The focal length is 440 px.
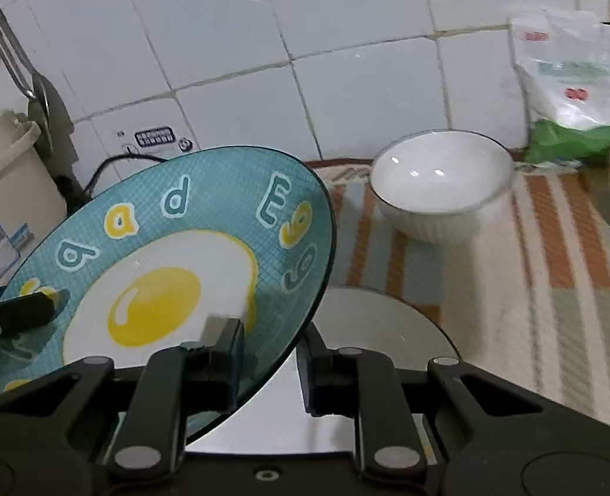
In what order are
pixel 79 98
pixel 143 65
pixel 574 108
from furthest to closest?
1. pixel 79 98
2. pixel 143 65
3. pixel 574 108

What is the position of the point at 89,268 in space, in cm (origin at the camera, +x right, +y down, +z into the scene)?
(-11.9, 1.2, 22.2)

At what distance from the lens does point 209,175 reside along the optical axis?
0.230 meters

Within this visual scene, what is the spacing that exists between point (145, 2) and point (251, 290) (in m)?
0.387

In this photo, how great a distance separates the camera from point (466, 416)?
2.65 inches

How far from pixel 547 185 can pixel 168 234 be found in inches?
13.14

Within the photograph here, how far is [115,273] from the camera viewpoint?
0.219 metres

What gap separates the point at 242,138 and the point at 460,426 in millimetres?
477

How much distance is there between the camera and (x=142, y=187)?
0.239 meters

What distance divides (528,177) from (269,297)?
0.320 meters

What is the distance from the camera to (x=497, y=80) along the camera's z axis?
15.10 inches

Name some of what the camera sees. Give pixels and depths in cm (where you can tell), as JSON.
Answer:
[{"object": "wall", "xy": [391, 19], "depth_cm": 36.9}, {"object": "striped counter mat", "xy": [597, 296], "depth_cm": 26.6}, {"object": "white plate", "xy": [382, 325]}, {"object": "bench", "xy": [567, 296], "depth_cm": 27.6}, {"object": "bowls", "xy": [441, 184], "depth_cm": 37.7}, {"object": "food bag", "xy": [567, 83], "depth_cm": 33.5}]

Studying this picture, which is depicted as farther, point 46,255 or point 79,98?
point 79,98

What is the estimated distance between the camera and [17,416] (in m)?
0.058

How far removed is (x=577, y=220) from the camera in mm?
322

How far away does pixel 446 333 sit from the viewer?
0.950 ft

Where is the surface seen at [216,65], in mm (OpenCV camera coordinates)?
(-94, -200, 444)

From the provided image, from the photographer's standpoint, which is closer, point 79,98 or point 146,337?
point 146,337
